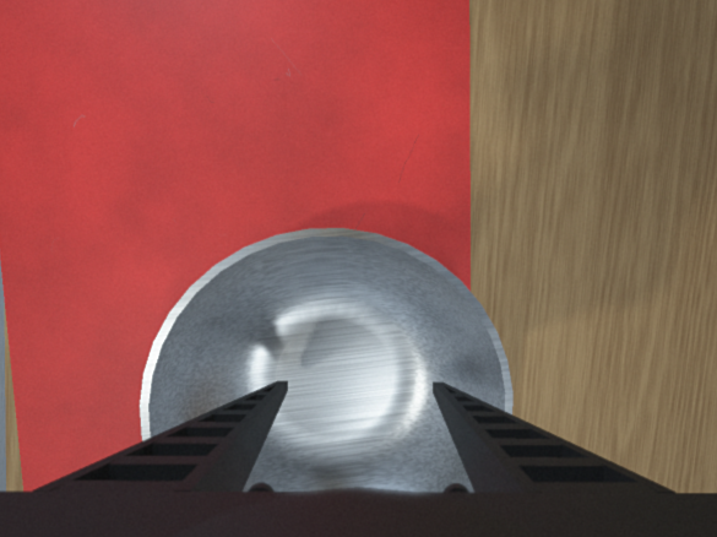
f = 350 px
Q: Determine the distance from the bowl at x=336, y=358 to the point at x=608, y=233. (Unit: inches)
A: Around 5.8 in, point to point.
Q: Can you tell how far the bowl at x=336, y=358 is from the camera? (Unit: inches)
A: Its depth is about 6.6 in.
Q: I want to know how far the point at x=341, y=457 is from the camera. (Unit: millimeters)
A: 171 mm.
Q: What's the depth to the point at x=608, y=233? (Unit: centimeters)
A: Roughly 17.1 cm from the viewpoint.
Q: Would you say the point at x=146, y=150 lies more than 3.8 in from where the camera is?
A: yes
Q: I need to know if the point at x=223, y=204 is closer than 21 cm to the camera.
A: yes
